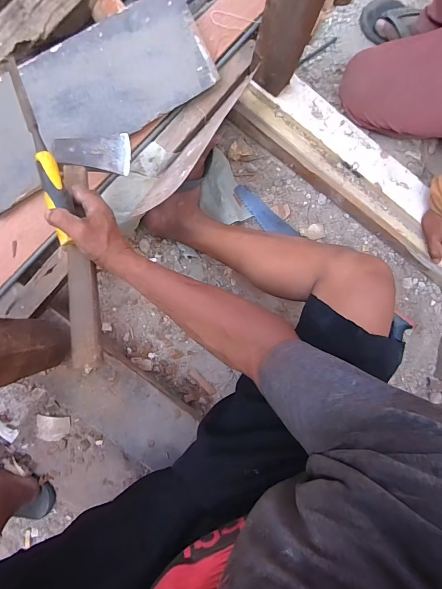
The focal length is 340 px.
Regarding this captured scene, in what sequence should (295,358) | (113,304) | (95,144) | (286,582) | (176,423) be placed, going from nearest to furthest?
(286,582), (295,358), (95,144), (176,423), (113,304)

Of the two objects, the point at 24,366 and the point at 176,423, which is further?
the point at 176,423

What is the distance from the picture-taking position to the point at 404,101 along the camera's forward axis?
2.145ft

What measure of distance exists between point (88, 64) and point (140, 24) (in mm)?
106

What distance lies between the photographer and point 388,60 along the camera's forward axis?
2.063ft

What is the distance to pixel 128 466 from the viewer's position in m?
0.64

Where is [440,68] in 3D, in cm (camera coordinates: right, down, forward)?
(38.5, -39.7, 60.6)

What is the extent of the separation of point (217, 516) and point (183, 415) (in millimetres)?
201

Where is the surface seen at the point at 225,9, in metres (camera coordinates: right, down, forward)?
(0.009, -0.518, 0.626)

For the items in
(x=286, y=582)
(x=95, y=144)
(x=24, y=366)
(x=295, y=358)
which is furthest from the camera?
(x=95, y=144)

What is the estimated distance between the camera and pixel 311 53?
75.6 centimetres

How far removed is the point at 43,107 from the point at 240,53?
369mm

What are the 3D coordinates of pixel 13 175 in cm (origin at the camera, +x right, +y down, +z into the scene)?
(-33.2, -19.0, 55.1)

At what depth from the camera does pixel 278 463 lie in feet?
1.46

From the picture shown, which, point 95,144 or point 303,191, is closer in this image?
point 95,144

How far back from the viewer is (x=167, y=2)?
55.4cm

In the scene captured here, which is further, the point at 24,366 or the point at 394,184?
the point at 394,184

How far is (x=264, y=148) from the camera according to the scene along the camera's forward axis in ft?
2.39

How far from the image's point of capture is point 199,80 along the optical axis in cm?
60.4

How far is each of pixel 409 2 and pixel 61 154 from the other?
32.71 inches

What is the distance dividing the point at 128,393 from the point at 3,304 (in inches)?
10.11

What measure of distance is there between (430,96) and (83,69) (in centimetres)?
60.9

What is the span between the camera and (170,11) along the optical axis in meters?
0.56
